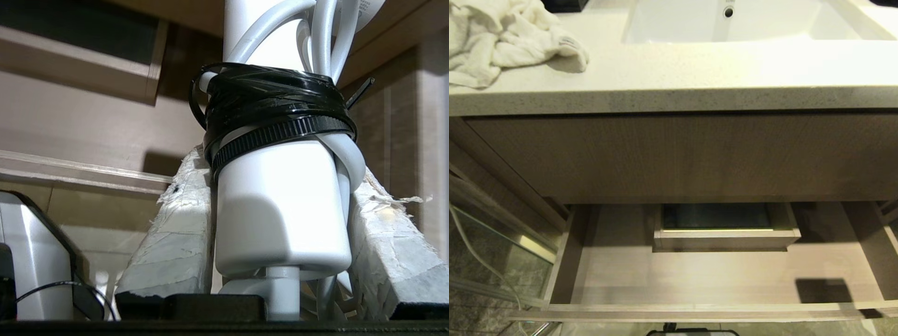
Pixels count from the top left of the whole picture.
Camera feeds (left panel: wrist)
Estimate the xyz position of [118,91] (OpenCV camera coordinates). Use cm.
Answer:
(-19.4, -14.3, 57.4)

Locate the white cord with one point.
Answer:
(324, 42)

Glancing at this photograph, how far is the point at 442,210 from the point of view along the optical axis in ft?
1.366

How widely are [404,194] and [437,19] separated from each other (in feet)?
0.849

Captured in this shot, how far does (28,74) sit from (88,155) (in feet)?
0.562

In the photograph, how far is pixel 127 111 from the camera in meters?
0.601

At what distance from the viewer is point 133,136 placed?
1.958 feet

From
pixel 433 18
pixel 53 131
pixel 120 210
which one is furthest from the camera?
pixel 120 210

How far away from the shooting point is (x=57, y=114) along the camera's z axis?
22.17 inches

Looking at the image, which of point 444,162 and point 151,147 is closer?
point 444,162

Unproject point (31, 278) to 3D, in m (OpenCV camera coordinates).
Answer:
(-0.336, 0.194, 0.549)

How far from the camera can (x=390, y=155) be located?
0.482 meters

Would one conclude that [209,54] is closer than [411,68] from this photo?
No

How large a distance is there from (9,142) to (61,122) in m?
0.085

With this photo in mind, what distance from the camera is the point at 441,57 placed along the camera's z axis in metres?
0.443

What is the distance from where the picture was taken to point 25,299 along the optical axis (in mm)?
541

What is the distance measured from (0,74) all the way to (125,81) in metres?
0.215

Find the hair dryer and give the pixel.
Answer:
(277, 205)

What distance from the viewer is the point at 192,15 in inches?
17.54
